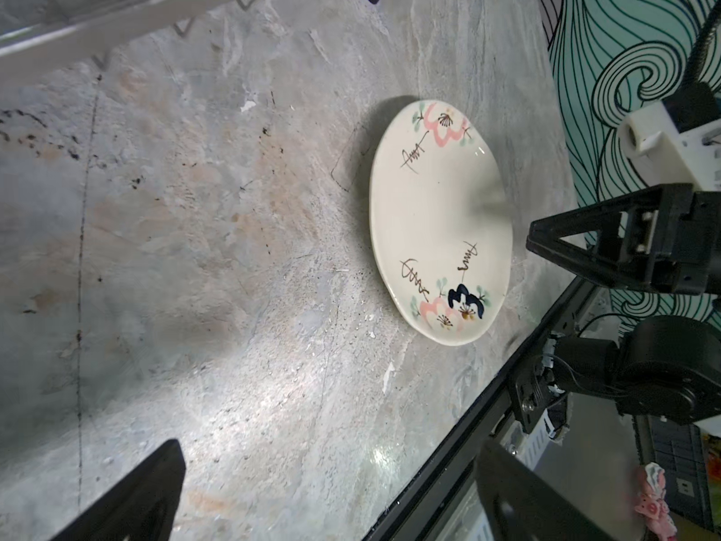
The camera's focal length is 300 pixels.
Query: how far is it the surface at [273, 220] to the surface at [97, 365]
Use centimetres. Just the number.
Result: 11.3
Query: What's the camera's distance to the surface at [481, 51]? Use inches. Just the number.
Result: 14.8
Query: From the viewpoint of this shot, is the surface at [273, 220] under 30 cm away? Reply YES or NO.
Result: YES
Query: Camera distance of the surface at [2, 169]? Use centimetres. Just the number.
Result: 11.1
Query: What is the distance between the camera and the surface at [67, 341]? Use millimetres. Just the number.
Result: 120
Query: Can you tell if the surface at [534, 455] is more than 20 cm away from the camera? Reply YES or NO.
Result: YES
